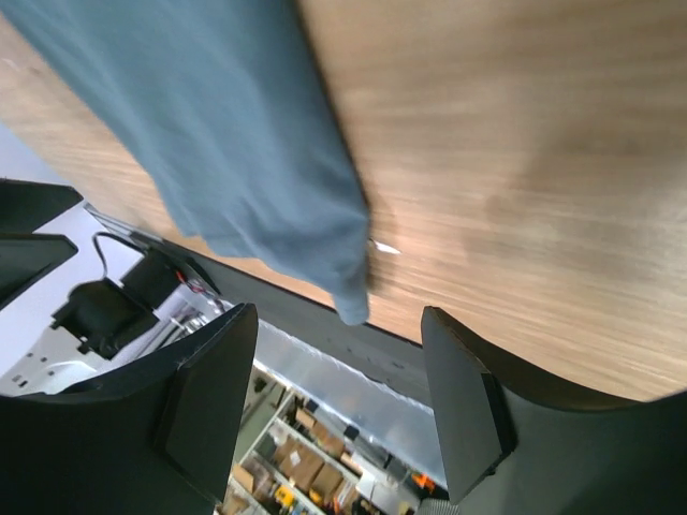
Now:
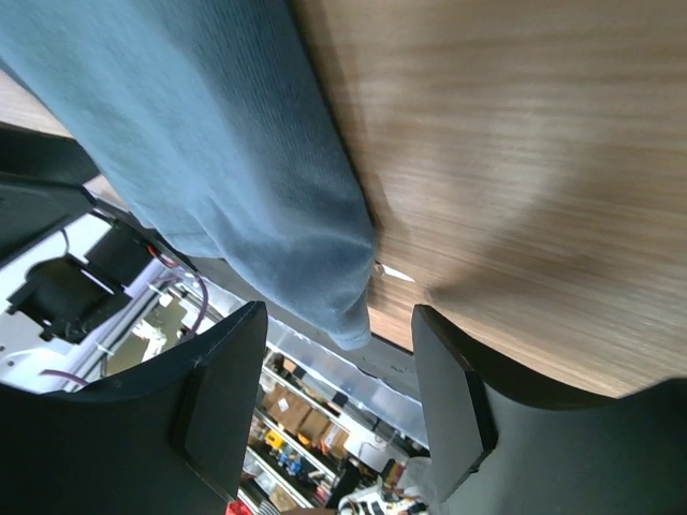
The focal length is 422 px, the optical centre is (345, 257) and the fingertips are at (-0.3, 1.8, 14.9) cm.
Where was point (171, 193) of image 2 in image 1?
[212, 200]
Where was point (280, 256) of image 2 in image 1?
[297, 238]
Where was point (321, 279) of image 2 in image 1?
[328, 248]
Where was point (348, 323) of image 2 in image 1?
[349, 289]
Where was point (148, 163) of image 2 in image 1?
[199, 172]
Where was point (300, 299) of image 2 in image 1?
[311, 267]
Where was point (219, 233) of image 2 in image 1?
[249, 227]
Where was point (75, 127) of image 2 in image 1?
[148, 137]
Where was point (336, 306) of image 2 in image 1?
[339, 270]
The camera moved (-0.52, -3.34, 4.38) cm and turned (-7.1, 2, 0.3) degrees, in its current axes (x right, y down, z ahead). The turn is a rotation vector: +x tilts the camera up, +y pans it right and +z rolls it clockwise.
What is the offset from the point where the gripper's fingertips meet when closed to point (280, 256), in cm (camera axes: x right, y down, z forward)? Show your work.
In image 1: (297, 238)
Lens distortion: small
Without the rotation = (297, 238) rotated by (7.1, -2, -0.3) degrees = (281, 185)
Disparity in y = 185 − 256 = -71 px
Pixels from centre = 185 − 257 = -72 px
Depth = (focal length × move down − pixels from centre × move ahead) / disparity = (422 × (-3.34) − (-72) × 4.38) / (-71) = (-1409.48 − (-315.36)) / (-71) = -1094.12 / (-71) = 15.4 cm
Right of the camera = (x − centre x) × depth / focal length = (280 − 345) × 15.4 / 422 = -2.4 cm
Down from the camera = (y − centre y) × depth / focal length = (256 − 257) × 15.4 / 422 = 0.0 cm
From the fingertips = (right, down, depth) − fingertips = (-2.4, 0.0, 15.4) − (-0.3, 1.8, 14.9) = (-2.1, -1.8, 0.5) cm
Would the fingertips close on that exact spot? no
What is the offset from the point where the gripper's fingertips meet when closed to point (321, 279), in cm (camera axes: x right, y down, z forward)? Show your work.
In image 1: (328, 248)
Lens distortion: small
Without the rotation = (328, 248) rotated by (7.1, -2, -0.3) degrees = (313, 195)
Disparity in y = 195 − 279 = -84 px
Pixels from centre = 195 − 257 = -62 px
Depth = (focal length × move down − pixels from centre × move ahead) / disparity = (422 × (-3.34) − (-62) × 4.38) / (-84) = (-1409.48 − (-271.56)) / (-84) = -1137.92 / (-84) = 13.5 cm
Right of the camera = (x − centre x) × depth / focal length = (321 − 345) × 13.5 / 422 = -0.8 cm
Down from the camera = (y − centre y) × depth / focal length = (279 − 257) × 13.5 / 422 = 0.7 cm
From the fingertips = (right, down, depth) − fingertips = (-0.8, 0.7, 13.5) − (-0.3, 1.8, 14.9) = (-0.5, -1.1, -1.4) cm
Would the fingertips close on that exact spot? maybe
